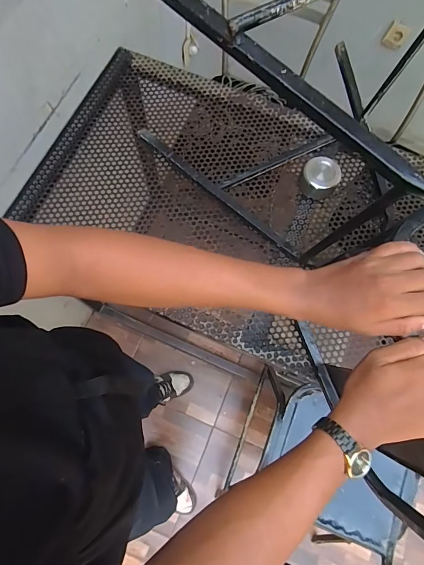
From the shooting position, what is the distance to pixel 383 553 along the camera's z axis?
32.13 inches

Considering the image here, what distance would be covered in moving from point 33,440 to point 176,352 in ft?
3.703

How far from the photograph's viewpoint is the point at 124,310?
4.551 feet

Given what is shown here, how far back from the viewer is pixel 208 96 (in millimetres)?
864

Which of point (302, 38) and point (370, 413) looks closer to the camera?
point (370, 413)

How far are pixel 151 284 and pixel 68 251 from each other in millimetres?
80

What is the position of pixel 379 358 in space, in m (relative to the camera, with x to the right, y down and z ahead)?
(0.170, 0.077, 0.350)

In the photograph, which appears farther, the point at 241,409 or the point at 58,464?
the point at 241,409

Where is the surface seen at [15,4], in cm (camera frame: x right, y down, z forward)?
(-33.1, -46.8, 58.2)

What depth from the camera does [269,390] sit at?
140.6 centimetres

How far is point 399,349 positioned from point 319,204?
504mm

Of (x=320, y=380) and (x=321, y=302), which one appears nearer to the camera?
(x=321, y=302)

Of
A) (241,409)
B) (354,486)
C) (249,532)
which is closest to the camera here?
(249,532)

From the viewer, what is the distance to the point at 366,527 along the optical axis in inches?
32.83

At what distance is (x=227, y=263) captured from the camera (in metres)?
0.354

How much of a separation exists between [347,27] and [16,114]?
1378 millimetres

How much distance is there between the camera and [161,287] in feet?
1.103

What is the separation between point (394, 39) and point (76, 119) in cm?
138.0

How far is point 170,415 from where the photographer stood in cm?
134.8

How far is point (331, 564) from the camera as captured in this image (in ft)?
4.107

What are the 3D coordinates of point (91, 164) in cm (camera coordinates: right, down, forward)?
(-27.5, -27.0, 79.3)

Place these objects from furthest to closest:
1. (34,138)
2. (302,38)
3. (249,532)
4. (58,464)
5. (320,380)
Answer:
(302,38), (34,138), (320,380), (58,464), (249,532)

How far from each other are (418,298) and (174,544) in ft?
1.007
